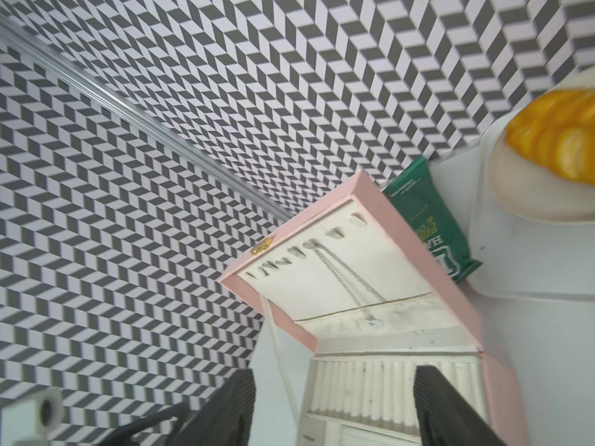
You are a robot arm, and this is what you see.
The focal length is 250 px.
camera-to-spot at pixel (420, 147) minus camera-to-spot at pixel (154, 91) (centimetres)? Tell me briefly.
Something like -12.2 cm.
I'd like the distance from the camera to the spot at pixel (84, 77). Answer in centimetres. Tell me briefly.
Maybe 59.1 cm.
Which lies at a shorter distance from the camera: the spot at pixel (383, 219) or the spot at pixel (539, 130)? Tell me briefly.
That would be the spot at pixel (383, 219).
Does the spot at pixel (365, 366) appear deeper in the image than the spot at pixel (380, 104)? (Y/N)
N
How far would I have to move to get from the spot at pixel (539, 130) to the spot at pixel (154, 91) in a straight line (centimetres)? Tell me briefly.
They're about 67.6 cm apart.
